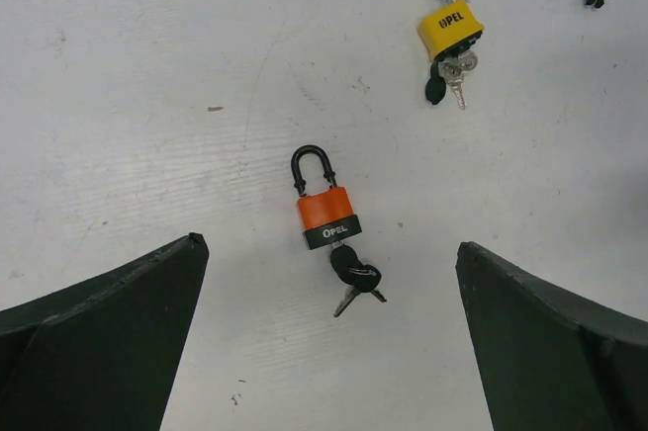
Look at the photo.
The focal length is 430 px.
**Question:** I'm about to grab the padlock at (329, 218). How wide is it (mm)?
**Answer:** My estimate is 37 millimetres.

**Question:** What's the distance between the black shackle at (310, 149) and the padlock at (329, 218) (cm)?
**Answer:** Around 6.2 centimetres.

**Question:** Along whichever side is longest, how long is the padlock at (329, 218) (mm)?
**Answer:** Approximately 84 millimetres.

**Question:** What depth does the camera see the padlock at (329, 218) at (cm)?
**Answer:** About 34.4 centimetres from the camera.

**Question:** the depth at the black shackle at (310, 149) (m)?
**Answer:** Looks like 0.361 metres.

